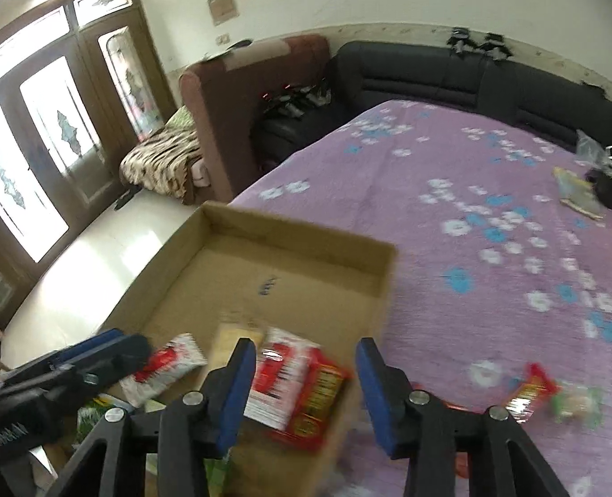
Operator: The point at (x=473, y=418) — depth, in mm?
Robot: 59
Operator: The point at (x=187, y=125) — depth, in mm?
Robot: 2017
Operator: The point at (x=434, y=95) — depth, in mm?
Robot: 1085
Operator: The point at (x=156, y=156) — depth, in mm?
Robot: 1730
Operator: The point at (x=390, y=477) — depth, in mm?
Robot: 121
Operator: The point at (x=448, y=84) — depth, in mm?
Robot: 1015
